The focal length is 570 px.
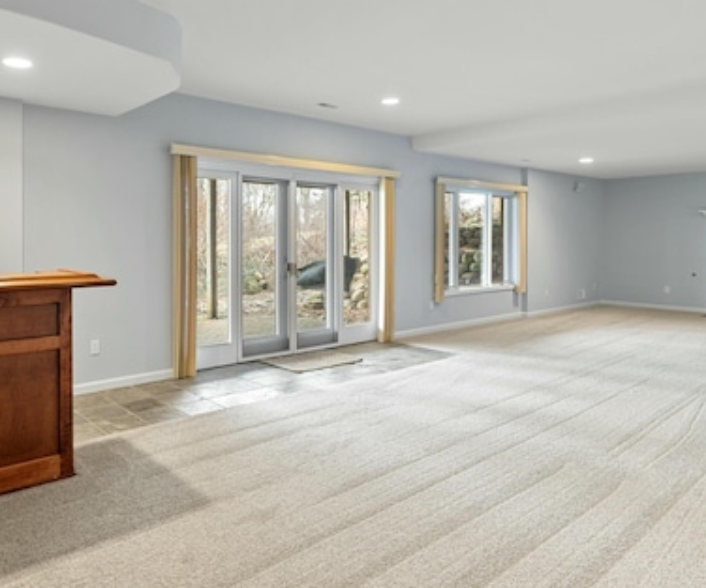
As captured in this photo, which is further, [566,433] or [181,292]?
[181,292]

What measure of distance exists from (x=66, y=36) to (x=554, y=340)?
6.46m

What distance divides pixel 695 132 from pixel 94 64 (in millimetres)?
6063

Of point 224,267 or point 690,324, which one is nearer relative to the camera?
point 224,267

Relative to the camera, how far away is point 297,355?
6.09 m

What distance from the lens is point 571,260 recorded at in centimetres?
1060

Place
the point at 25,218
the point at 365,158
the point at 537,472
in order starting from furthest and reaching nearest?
the point at 365,158 → the point at 25,218 → the point at 537,472

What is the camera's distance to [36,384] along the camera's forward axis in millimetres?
2747

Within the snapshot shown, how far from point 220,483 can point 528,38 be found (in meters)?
3.34

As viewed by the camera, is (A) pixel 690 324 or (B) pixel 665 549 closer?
(B) pixel 665 549

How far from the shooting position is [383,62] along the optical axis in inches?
167

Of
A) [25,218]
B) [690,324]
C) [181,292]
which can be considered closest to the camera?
[25,218]

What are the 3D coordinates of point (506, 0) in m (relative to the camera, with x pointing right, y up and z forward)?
(0.83, 1.64, 3.21)

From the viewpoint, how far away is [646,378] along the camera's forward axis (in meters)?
5.62

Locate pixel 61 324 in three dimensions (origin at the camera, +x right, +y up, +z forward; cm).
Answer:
(-154, -16, 281)

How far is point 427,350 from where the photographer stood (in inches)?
263

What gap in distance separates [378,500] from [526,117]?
4.85 metres

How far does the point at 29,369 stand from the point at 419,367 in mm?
3802

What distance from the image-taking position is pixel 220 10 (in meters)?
3.09

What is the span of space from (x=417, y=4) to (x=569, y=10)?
89 cm

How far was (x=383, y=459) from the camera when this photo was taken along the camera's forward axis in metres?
3.37

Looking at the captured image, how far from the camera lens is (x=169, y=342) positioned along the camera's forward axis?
498cm

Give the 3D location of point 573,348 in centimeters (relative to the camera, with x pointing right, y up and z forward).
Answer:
(241, -57, 701)
